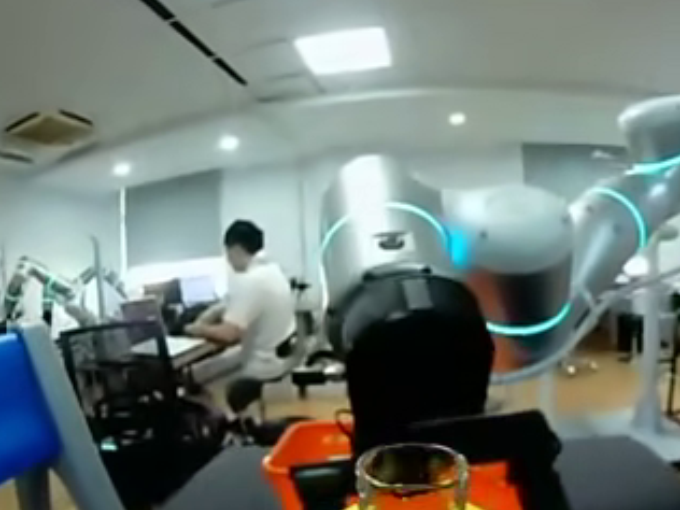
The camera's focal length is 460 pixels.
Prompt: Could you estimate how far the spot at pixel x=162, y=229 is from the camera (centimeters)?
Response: 596.6 centimeters

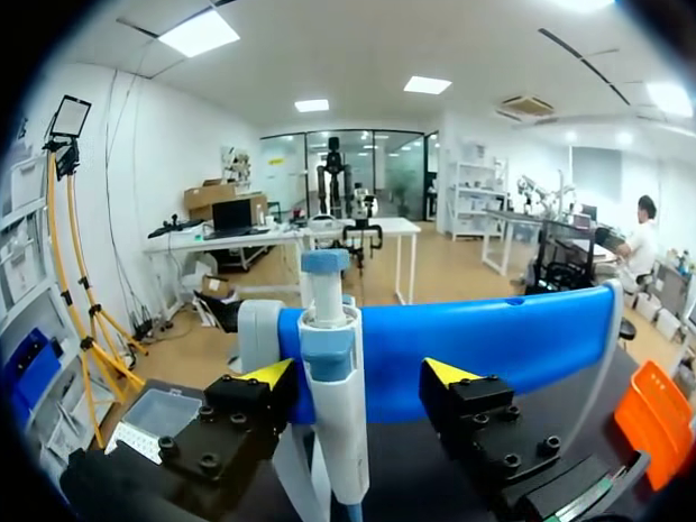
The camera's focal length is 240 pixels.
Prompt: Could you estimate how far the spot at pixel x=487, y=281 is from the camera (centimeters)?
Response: 244.1 centimeters

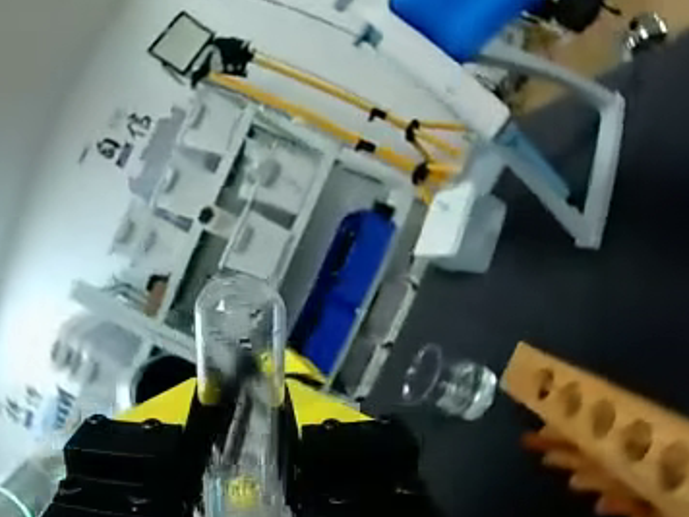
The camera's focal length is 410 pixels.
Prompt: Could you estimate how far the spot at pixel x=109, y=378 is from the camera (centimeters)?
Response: 169.8 centimeters

